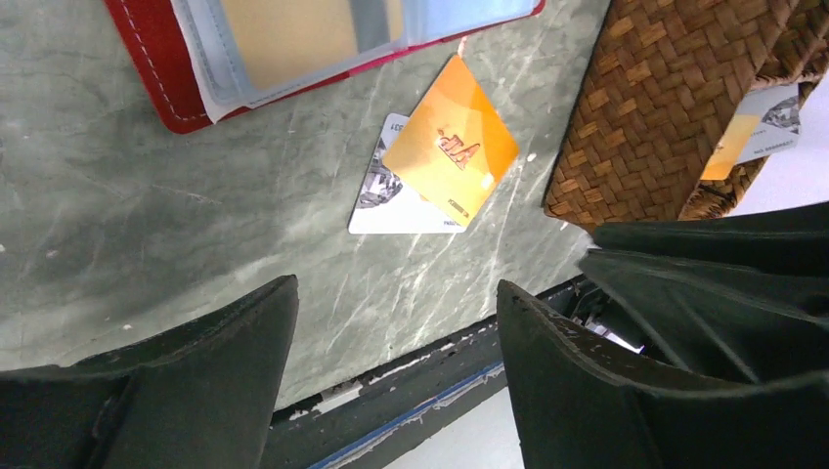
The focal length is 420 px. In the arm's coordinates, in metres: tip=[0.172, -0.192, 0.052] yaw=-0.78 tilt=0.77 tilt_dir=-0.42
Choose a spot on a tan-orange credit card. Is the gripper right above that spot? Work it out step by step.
Tan-orange credit card: at (453, 151)
Where the gripper would land: (327, 230)
Gap right in the image ≈ 0.069 m
Gap up in the image ≈ 0.016 m
Image right, in the arm's axes = (cos(yaw), sin(yaw)) = (cos(-0.78), sin(-0.78)) = (0.711, -0.703)
Image up, in the arm's axes = (-sin(yaw), cos(yaw)) = (0.703, 0.711)
Move = gap right × image right + gap up × image up = 0.069 × (0.711, -0.703) + 0.016 × (0.703, 0.711) = (0.060, -0.037) m
Goal = tip + move = (0.172, -0.192) + (0.060, -0.037) = (0.232, -0.229) m
Distance to move = √(0.060² + (-0.037)²) = 0.070 m
Lined up (within 0.02 m)? 0.070 ≥ 0.02, so no
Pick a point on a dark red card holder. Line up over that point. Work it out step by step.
Dark red card holder: at (165, 83)
Where the gripper would land: (327, 230)
Gap right in the image ≈ -0.043 m
Gap up in the image ≈ 0.071 m
Image right, in the arm's axes = (cos(yaw), sin(yaw)) = (cos(-0.78), sin(-0.78)) = (0.711, -0.703)
Image up, in the arm's axes = (-sin(yaw), cos(yaw)) = (0.703, 0.711)
Move = gap right × image right + gap up × image up = -0.043 × (0.711, -0.703) + 0.071 × (0.703, 0.711) = (0.019, 0.081) m
Goal = tip + move = (0.172, -0.192) + (0.019, 0.081) = (0.191, -0.111) m
Distance to move = √(0.019² + 0.081²) = 0.083 m
Already lined up (within 0.02 m)? 0.083 ≥ 0.02, so no
